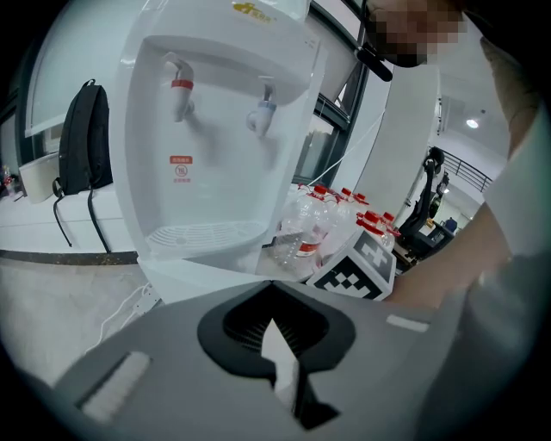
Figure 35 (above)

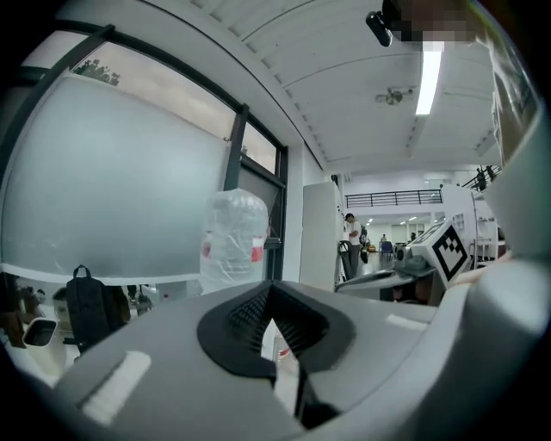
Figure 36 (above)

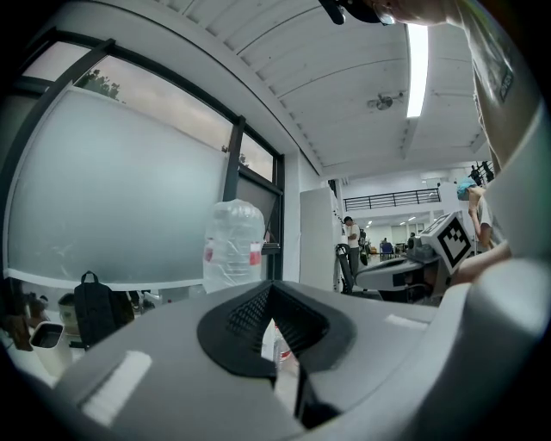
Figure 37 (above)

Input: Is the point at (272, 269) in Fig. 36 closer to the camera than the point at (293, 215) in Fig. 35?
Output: no
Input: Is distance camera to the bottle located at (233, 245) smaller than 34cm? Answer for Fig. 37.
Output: no
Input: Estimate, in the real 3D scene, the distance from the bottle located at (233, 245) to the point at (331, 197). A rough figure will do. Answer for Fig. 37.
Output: roughly 150cm
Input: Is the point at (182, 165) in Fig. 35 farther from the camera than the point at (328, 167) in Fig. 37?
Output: no
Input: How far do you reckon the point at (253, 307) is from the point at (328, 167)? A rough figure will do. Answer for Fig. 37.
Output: roughly 345cm
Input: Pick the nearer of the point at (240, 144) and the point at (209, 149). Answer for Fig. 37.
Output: the point at (209, 149)
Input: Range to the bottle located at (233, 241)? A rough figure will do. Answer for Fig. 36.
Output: roughly 42cm
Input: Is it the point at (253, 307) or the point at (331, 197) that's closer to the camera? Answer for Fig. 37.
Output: the point at (253, 307)
